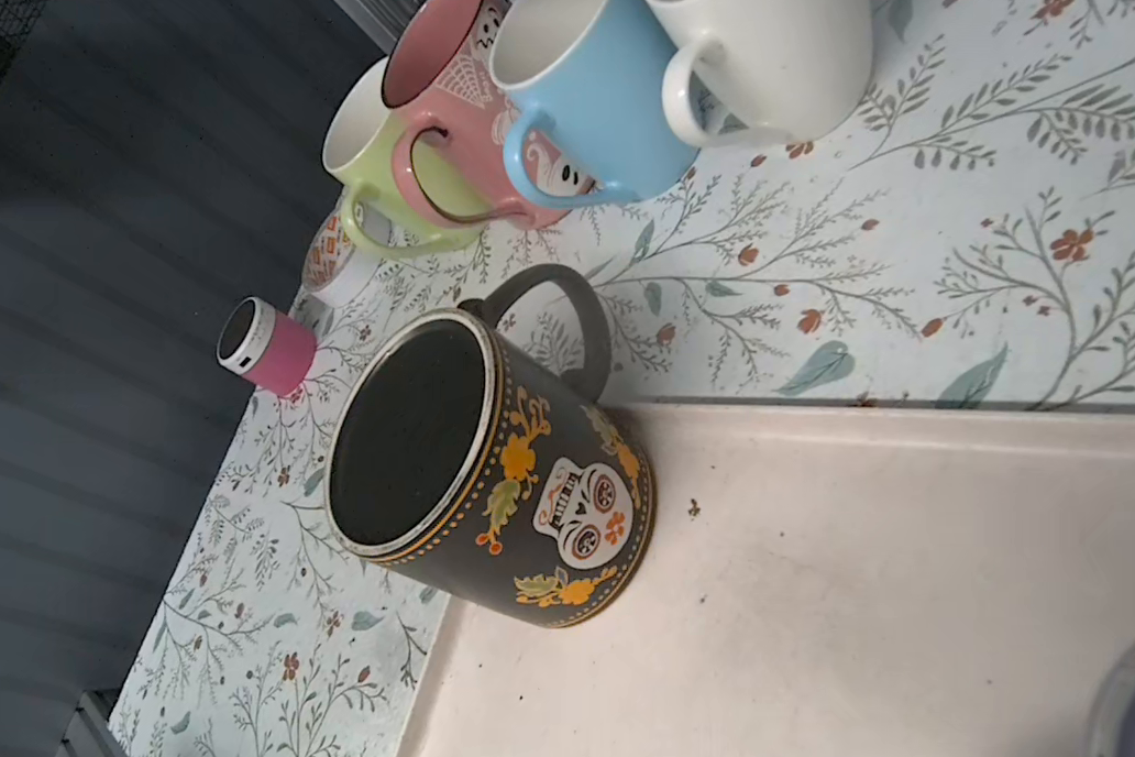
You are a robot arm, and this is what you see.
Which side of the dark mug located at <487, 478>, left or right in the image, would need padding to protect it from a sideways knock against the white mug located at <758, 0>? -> Right
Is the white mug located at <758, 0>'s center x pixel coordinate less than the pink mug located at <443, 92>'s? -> No
